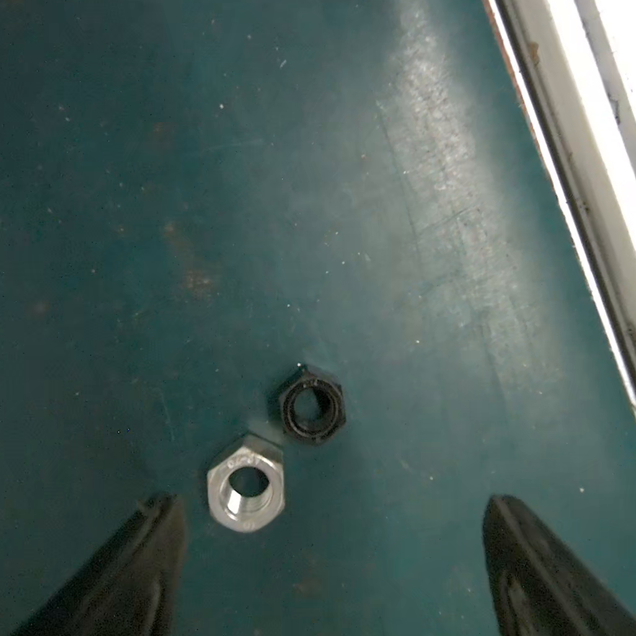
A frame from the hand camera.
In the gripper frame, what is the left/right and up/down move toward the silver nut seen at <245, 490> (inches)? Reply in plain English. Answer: The in-plane displacement from the gripper axis to the silver nut seen at <245, 490> amounts to 1.2in left and 1.3in down.
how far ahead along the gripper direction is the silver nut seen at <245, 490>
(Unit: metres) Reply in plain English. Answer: For the fingertips to be even with the silver nut seen at <245, 490>, the arm must advance 0.034m.
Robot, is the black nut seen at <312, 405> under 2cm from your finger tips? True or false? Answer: False.
